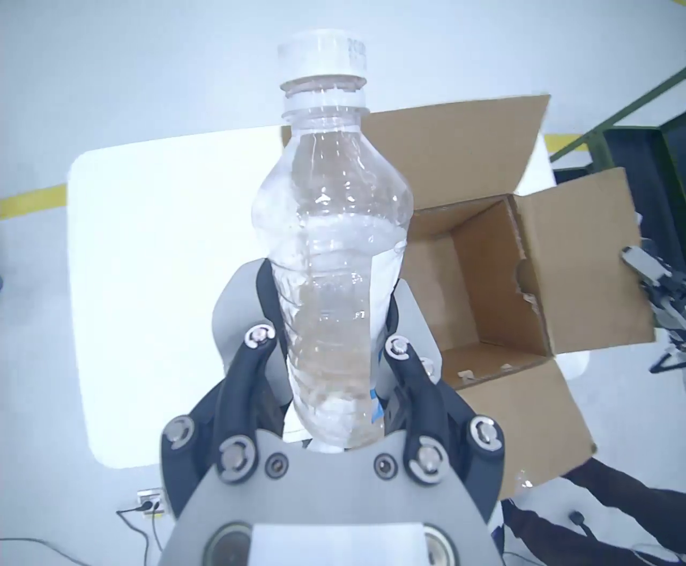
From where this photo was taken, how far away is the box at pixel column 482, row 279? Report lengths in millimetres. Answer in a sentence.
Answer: The camera sees the box at pixel column 482, row 279 at a depth of 442 millimetres.
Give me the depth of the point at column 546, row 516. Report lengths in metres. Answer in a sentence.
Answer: The distance between the lens and the point at column 546, row 516 is 1.063 metres.
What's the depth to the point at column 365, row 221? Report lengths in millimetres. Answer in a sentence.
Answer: From where the picture was taken, the point at column 365, row 221 is about 83 millimetres away.
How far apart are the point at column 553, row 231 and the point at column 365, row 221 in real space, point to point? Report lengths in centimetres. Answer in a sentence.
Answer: The estimated distance from the point at column 365, row 221 to the point at column 553, row 231 is 36.6 centimetres.
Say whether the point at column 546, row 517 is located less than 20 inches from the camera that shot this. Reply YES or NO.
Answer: NO
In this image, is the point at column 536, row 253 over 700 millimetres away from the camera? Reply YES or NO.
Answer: NO
